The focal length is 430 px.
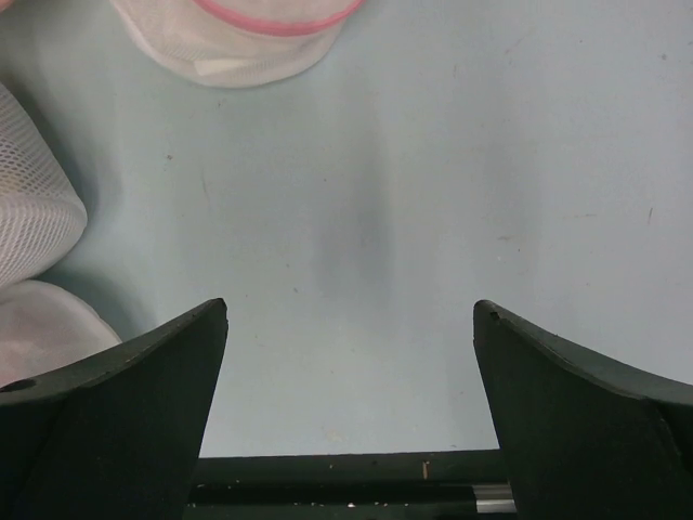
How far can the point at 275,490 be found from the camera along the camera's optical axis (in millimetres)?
350

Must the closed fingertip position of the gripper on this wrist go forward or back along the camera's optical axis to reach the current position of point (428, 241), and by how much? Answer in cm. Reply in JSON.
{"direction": "forward", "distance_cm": 16.9}

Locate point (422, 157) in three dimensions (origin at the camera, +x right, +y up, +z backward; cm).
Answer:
(5.3, 7.8, -31.5)

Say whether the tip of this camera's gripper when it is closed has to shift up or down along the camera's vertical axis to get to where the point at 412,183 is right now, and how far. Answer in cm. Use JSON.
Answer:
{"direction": "up", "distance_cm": 7.6}

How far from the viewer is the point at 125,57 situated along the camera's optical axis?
0.332 m

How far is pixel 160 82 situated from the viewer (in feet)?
1.083

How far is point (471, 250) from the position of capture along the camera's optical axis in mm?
316

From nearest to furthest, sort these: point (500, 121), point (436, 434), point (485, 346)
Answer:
point (485, 346) → point (500, 121) → point (436, 434)

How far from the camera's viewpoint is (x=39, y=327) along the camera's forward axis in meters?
0.282

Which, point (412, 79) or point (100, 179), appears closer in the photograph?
point (412, 79)

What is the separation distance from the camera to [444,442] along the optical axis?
1.083 ft

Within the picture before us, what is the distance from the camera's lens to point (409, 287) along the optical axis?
1.059 feet

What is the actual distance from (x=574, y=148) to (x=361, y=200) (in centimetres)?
15.9

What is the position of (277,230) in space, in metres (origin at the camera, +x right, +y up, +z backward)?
(-0.057, 0.025, -0.329)

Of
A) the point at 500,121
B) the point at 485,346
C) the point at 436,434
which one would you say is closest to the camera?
the point at 485,346

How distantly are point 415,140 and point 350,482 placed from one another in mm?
277

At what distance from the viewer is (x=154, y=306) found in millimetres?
344

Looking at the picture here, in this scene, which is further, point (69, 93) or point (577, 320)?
point (69, 93)

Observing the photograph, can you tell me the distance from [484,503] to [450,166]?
0.862 ft

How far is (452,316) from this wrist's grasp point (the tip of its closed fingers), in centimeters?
19.0

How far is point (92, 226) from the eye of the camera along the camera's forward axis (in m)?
0.344

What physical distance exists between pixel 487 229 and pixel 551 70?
0.121 m

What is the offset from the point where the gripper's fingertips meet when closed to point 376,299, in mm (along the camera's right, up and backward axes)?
(20, -11, -176)

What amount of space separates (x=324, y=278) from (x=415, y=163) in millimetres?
111

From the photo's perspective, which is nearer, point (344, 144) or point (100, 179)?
point (344, 144)

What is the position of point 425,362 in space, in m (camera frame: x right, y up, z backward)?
(0.057, -0.076, -0.326)

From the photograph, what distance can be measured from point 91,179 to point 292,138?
17.0cm
